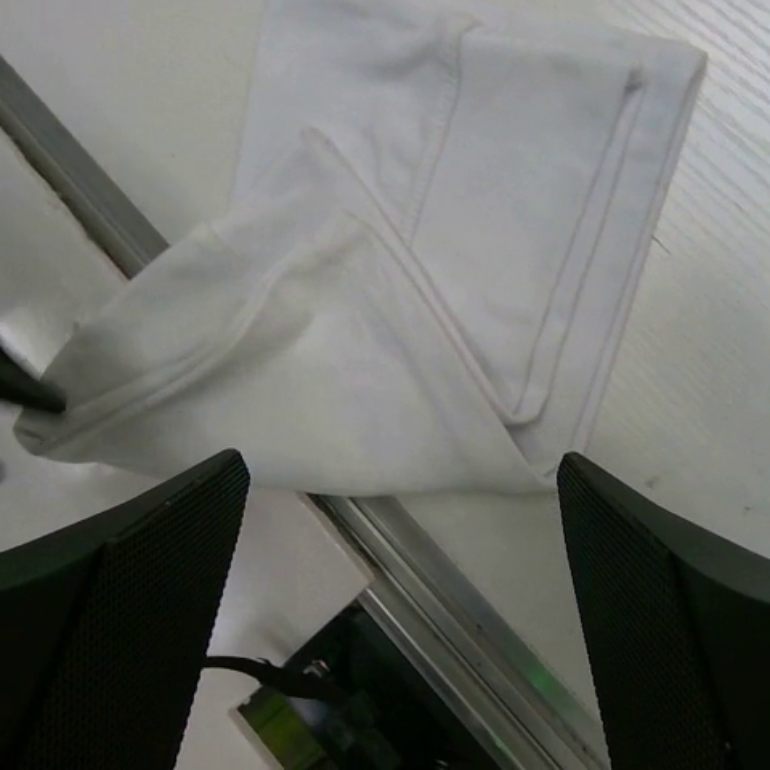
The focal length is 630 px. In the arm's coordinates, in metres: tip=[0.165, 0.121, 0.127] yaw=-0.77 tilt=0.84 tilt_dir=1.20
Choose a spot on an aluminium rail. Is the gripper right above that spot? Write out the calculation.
Aluminium rail: pixel (74, 183)
Where the gripper would land: (527, 402)
Offset right in the image ≈ -0.257 m
Offset up in the image ≈ 0.107 m
Image right, in the arm's axes = (cos(yaw), sin(yaw)) = (cos(-0.77), sin(-0.77)) = (0.718, -0.696)
Image up, in the arm's axes = (-sin(yaw), cos(yaw)) = (0.696, 0.718)
Move = offset right · image right + offset up · image up = -0.257 · (0.718, -0.696) + 0.107 · (0.696, 0.718) = (-0.110, 0.256) m
Goal = tip + move = (0.165, 0.121) + (-0.110, 0.256) = (0.055, 0.377) m
Length of the move = √((-0.110)² + 0.256²) = 0.279 m
Lined up (within 0.02 m)? 0.279 ≥ 0.02, so no
